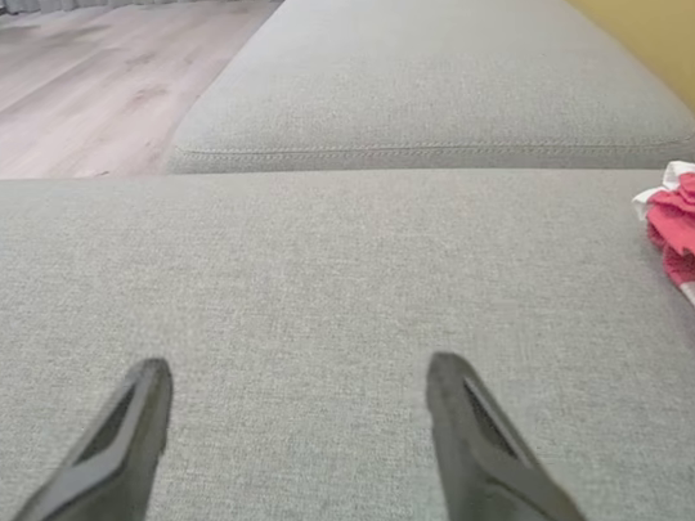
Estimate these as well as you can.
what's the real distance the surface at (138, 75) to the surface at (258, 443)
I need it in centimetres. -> ~229.2 centimetres
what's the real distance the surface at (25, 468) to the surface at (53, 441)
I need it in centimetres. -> ~1.4 centimetres
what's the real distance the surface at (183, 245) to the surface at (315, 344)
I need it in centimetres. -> ~11.9 centimetres
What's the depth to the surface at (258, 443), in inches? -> Around 8.9 inches.
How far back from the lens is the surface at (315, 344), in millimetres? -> Roughly 271 millimetres.
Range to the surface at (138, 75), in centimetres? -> Roughly 227.8 centimetres.
